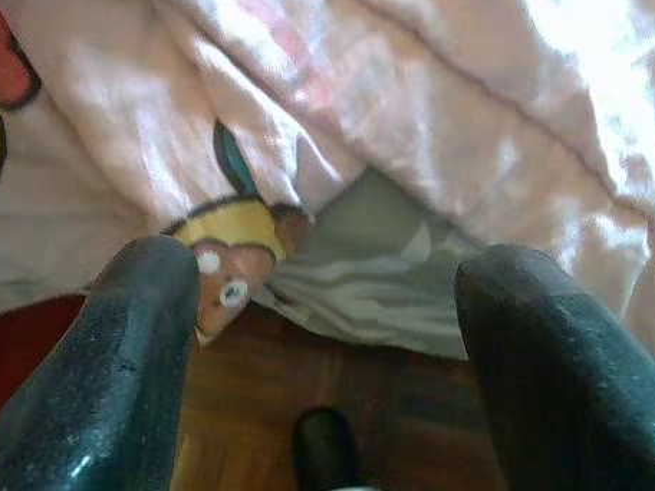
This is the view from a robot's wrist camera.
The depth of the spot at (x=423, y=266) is 31 centimeters.
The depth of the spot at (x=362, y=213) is 29 centimeters.
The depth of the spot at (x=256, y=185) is 24 centimeters.
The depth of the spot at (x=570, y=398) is 7 centimeters.
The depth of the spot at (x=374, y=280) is 34 centimeters.
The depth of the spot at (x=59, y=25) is 21 centimeters.
